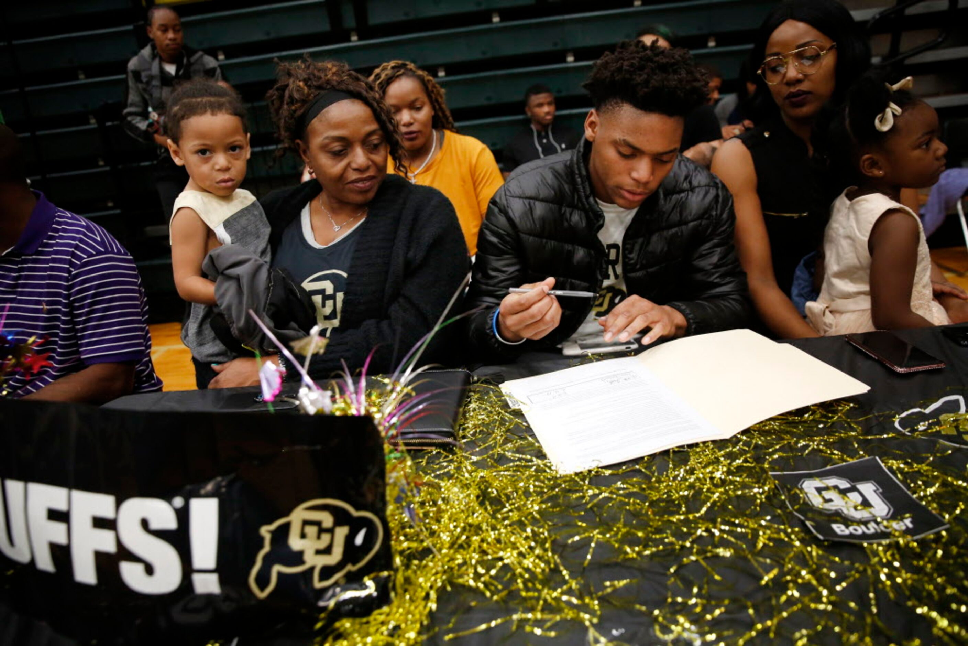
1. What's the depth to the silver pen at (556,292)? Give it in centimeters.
Around 98.4 centimeters
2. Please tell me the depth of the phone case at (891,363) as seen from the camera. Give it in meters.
Around 0.875 meters
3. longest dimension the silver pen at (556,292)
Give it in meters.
Around 0.121 meters
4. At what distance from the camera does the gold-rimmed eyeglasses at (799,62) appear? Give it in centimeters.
Around 138.4 centimeters
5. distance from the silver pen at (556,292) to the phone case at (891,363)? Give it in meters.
Around 0.416 meters
